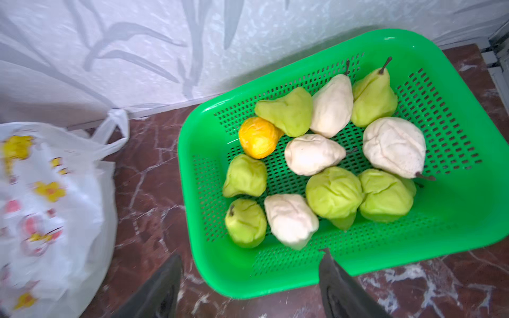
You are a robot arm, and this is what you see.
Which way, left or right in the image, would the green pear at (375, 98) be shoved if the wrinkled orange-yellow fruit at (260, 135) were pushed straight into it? right
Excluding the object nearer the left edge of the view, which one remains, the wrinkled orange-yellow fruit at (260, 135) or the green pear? the green pear
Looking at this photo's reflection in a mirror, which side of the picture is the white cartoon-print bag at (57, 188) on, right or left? right
